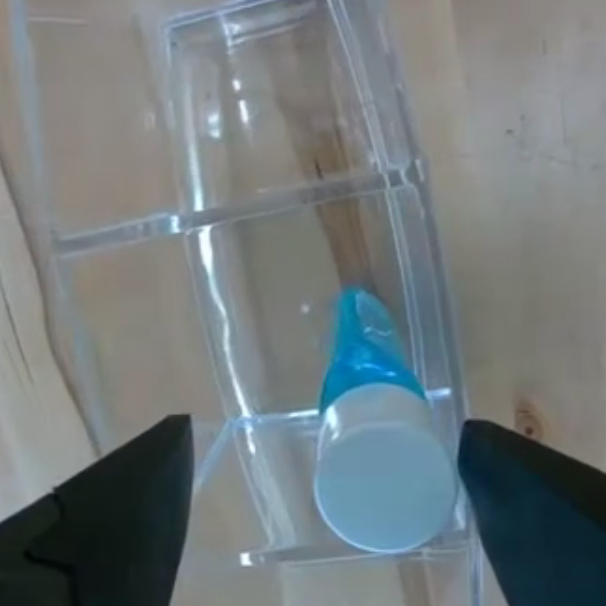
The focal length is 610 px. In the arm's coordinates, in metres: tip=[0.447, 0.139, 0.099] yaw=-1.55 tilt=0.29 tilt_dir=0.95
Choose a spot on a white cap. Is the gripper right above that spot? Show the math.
White cap: pixel (385, 484)
Going straight down, the gripper lands at: (331, 444)
Offset right in the image ≈ 0.010 m
Offset up in the image ≈ -0.003 m
Image right, in the arm's axes = (cos(yaw), sin(yaw)) = (cos(-1.55), sin(-1.55)) = (0.021, -1.000)
Image up, in the arm's axes = (-sin(yaw), cos(yaw)) = (1.000, 0.021)
Move = offset right × image right + offset up × image up = 0.010 × (0.021, -1.000) + (-0.003) × (1.000, 0.021) = (-0.003, -0.010) m
Goal = tip + move = (0.447, 0.139) + (-0.003, -0.010) = (0.444, 0.129) m
Length of the move = √((-0.003)² + (-0.010)²) = 0.010 m
Lined up (within 0.02 m)? 0.010 < 0.02, so yes
